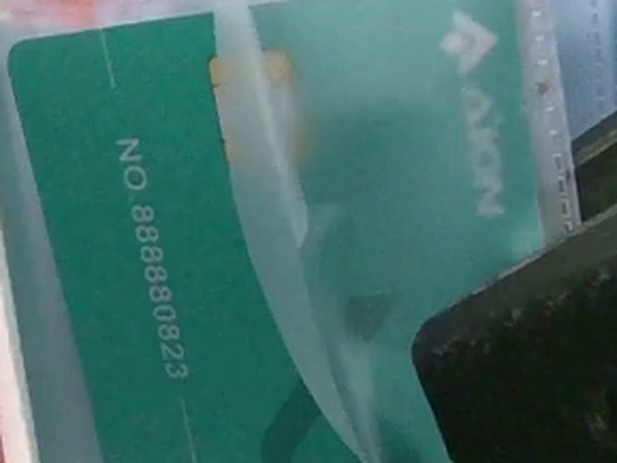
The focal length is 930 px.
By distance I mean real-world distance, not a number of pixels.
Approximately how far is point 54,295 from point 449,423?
4.5cm

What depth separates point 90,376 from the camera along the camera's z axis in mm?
102

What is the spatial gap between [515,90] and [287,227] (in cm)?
2.6

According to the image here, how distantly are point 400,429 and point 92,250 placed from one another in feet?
0.12

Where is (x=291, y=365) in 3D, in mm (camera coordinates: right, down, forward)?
(-2, 14, 95)

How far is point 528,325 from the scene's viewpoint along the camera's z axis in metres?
0.07

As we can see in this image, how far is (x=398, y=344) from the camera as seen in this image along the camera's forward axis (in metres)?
0.09

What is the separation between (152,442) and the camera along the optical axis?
0.334ft

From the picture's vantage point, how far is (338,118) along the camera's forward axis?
89 mm

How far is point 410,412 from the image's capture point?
0.308 ft

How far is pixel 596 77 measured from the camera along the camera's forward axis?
0.339ft

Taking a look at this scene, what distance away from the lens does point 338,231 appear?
91 mm

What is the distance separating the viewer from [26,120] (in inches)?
3.86

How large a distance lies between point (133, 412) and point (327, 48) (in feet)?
0.15

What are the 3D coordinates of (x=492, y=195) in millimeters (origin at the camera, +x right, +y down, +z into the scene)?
(18, -4, 87)

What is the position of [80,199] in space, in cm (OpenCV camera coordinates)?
(-2.4, -0.3, 9.8)

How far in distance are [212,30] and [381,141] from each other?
2.0cm
